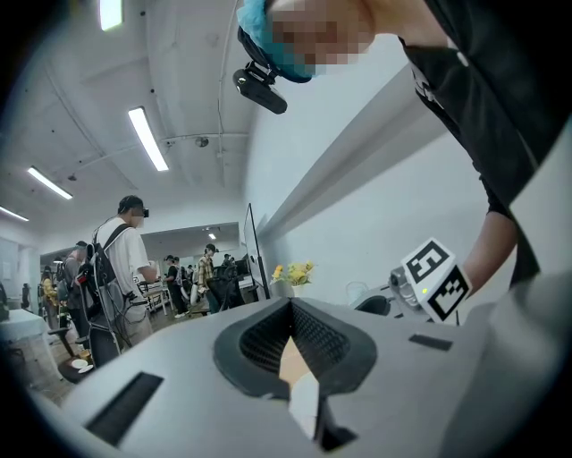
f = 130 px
Input: Which one is closer to the lens, the point at (317, 189) or the point at (226, 211), in this image?
Output: the point at (317, 189)
Input: Which of these is closer to the viewer: the point at (242, 167) or the point at (250, 106)?
Output: the point at (250, 106)
Input: Camera distance of the point at (187, 199)?
Output: around 2.80 m
Input: Find out if the point at (180, 139) is farther than 3 m from the camera
True or false?
Output: false
Input: From this vantage point, how far off is the point at (261, 218)?
Output: around 1.66 m
